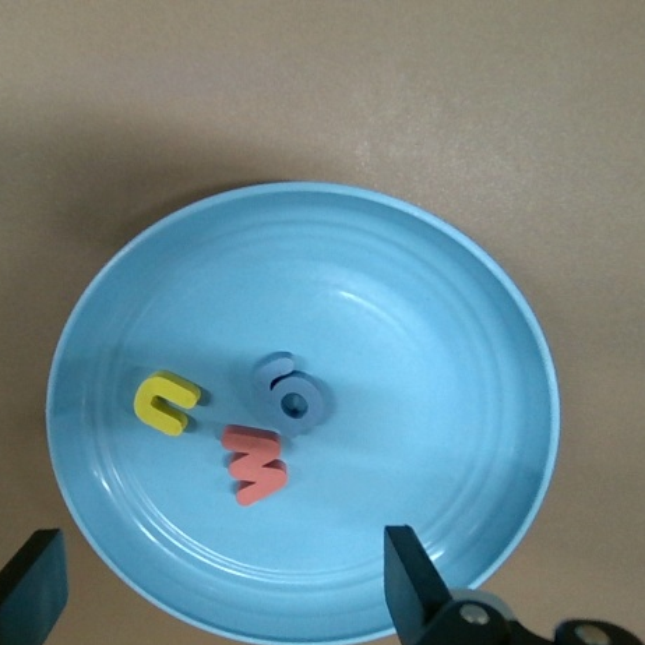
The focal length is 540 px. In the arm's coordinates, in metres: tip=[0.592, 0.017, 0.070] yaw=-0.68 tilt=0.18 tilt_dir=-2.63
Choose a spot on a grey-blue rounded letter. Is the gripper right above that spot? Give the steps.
Grey-blue rounded letter: pixel (291, 393)
Going straight down, the gripper lands at: (244, 436)
Offset right in the picture ≈ 0.019 m
Offset up in the picture ≈ 0.019 m
Picture right, in the arm's axes = (cos(yaw), sin(yaw)) = (cos(-0.68), sin(-0.68)) = (0.778, -0.629)
Picture up, in the arm's axes = (-sin(yaw), cos(yaw)) = (0.629, 0.778)
Move = offset right · picture right + offset up · picture up = 0.019 · (0.778, -0.629) + 0.019 · (0.629, 0.778) = (0.027, 0.003) m
Target = tip + move = (0.592, 0.017) + (0.027, 0.003) = (0.619, 0.020) m
Distance to move = √(0.027² + 0.003²) = 0.027 m
Lined up (within 0.02 m)? 0.027 ≥ 0.02, so no
